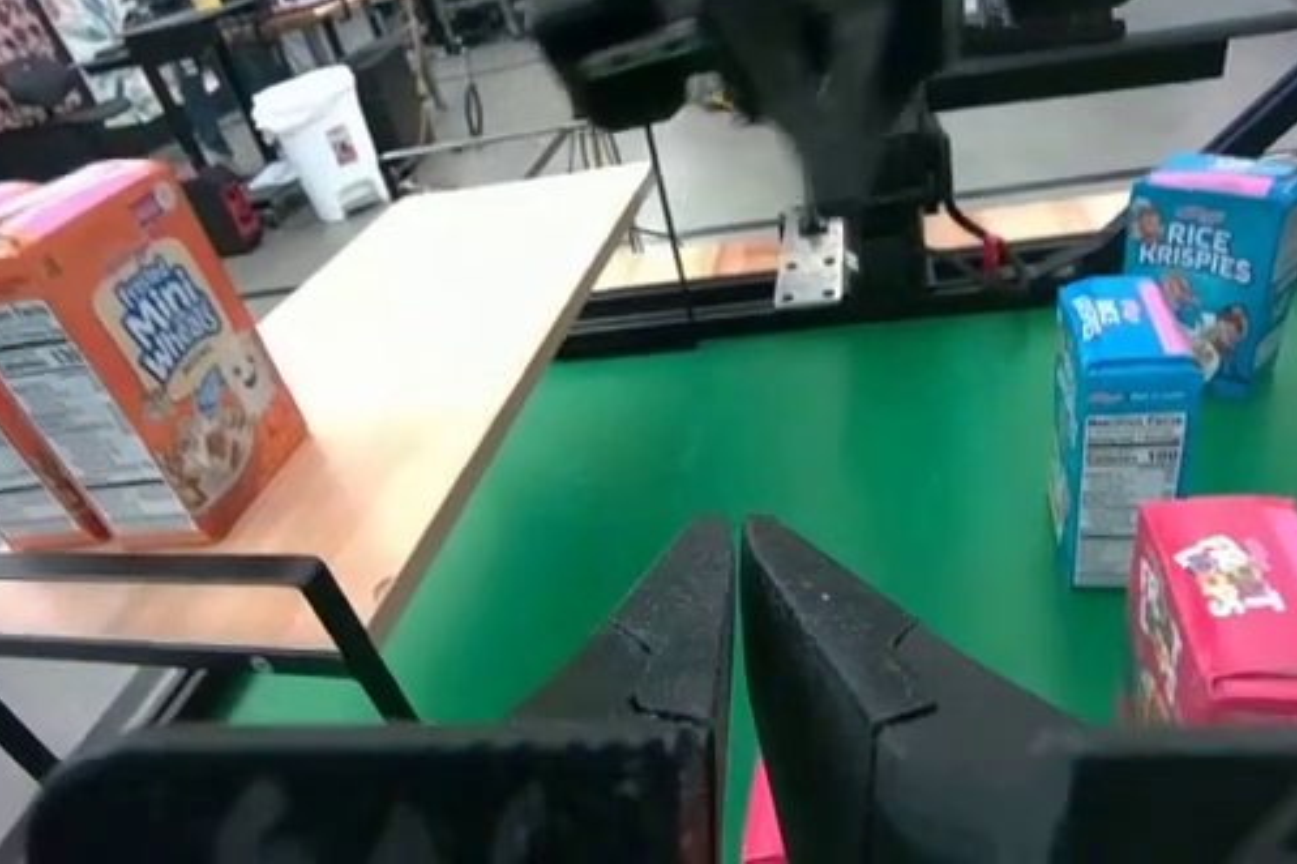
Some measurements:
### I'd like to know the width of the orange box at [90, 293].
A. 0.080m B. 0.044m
A

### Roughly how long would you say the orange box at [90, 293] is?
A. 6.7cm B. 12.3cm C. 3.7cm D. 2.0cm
B

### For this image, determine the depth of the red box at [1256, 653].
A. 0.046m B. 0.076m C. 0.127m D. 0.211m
D

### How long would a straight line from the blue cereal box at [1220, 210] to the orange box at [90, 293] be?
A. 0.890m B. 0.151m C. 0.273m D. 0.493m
D

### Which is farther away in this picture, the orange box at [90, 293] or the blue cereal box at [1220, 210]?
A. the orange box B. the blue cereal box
B

